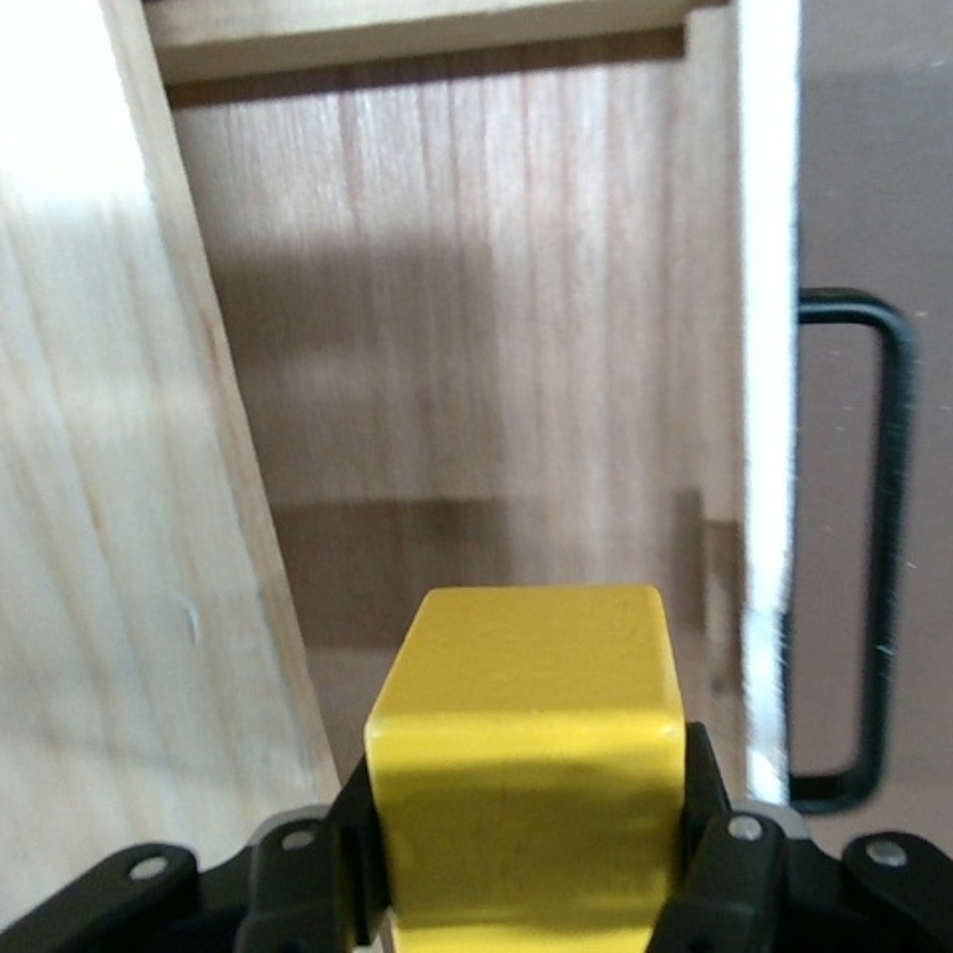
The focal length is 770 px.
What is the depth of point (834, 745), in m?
0.422
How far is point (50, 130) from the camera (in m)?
0.139
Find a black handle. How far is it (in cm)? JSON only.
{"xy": [822, 306], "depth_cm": 17.5}
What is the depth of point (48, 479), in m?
0.167
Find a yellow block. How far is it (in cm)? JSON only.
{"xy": [529, 719], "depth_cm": 11.9}
